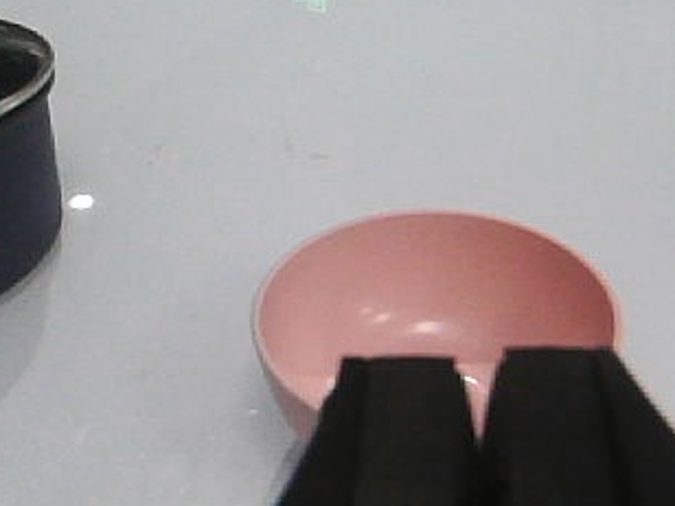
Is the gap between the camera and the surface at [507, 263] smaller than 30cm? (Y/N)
N
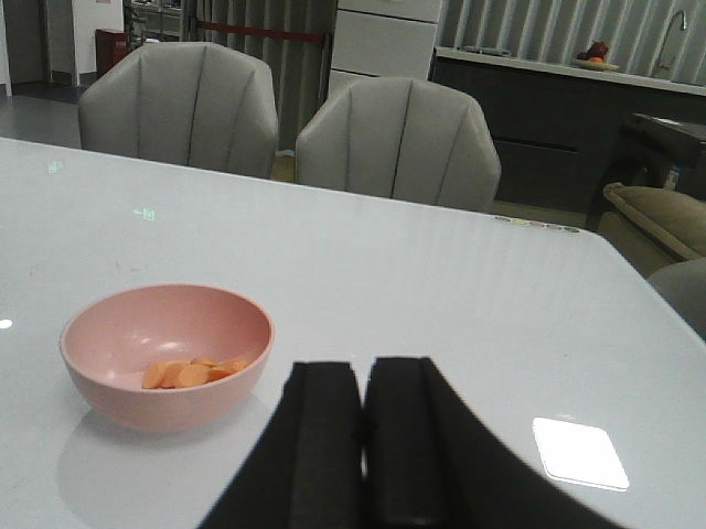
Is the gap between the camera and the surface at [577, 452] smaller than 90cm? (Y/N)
Y
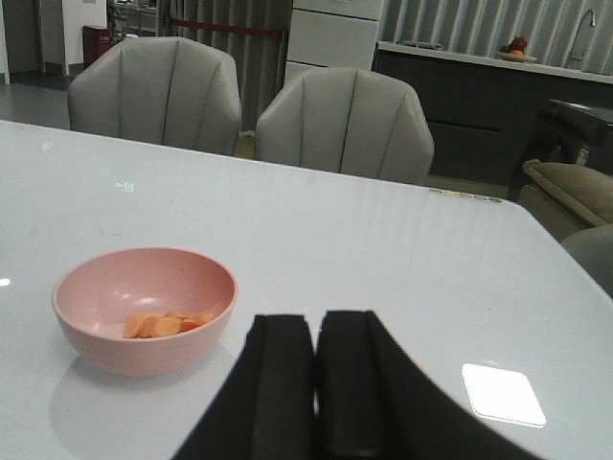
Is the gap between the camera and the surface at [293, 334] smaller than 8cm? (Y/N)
N
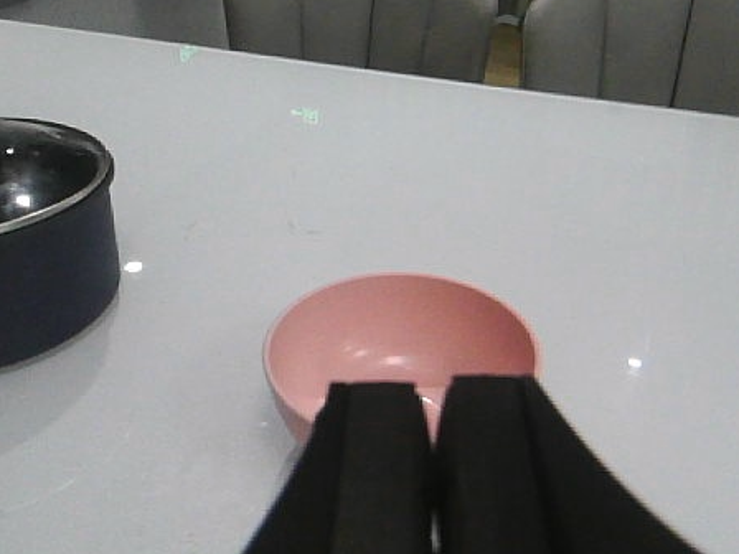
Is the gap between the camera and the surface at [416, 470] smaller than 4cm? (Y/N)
N
